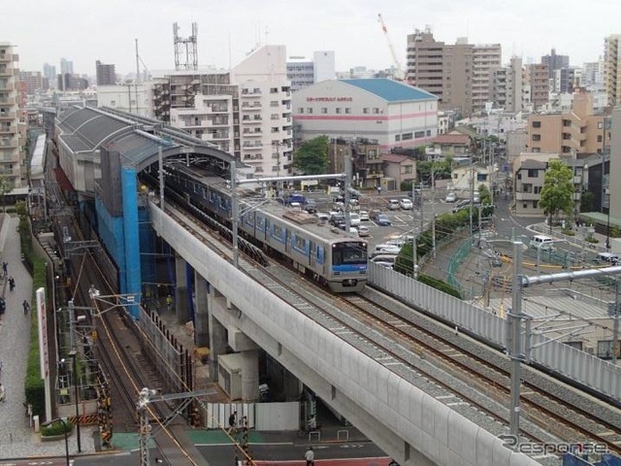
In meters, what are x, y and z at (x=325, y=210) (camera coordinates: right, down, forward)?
(0.84, -1.27, 48.00)

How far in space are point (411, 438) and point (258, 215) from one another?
13.9 meters

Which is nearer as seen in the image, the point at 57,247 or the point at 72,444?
the point at 72,444

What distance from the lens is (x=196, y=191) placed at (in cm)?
3138

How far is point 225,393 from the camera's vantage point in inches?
853

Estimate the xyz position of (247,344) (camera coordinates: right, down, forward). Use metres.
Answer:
(-1.52, 2.70, 20.89)

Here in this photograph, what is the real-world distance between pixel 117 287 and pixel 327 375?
18.0m

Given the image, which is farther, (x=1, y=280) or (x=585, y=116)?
(x=585, y=116)

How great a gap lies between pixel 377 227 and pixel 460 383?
31984 mm

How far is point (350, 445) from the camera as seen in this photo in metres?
18.8

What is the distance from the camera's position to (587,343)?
2094cm

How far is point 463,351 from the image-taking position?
1498cm

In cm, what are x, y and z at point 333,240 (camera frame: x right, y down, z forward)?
(52, 17, 1956)

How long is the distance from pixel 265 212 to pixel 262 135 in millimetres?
36695

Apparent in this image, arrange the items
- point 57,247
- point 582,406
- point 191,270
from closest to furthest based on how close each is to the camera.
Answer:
1. point 582,406
2. point 191,270
3. point 57,247

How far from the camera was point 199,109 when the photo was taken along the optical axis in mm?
56562

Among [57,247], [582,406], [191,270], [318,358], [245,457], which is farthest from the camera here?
[57,247]

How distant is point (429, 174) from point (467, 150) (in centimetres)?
1054

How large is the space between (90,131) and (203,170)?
11390 millimetres

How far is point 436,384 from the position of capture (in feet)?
41.4

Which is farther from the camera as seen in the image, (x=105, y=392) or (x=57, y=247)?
(x=57, y=247)

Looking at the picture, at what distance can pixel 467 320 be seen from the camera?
15.7m

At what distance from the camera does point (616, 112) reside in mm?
40250
